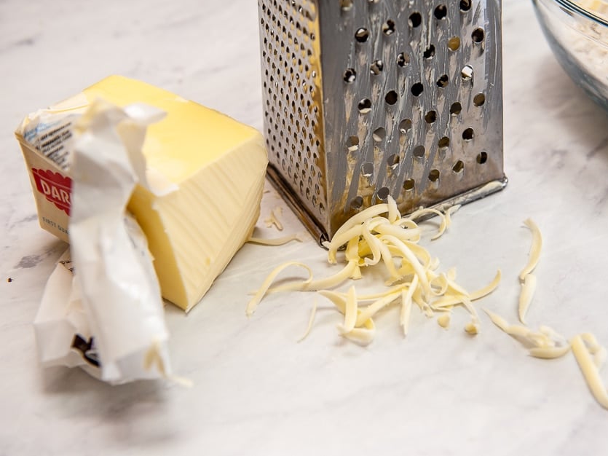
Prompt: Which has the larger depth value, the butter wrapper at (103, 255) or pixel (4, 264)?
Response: I think pixel (4, 264).

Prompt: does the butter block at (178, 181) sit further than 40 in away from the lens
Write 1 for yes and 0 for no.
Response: 0

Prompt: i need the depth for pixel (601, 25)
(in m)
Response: Its depth is about 0.658 m.

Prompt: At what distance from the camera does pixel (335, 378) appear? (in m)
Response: Roughly 0.571 m from the viewpoint.

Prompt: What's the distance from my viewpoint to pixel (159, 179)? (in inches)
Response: Approximately 22.2 in.

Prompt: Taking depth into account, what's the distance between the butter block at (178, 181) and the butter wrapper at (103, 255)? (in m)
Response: Just about 0.063 m.

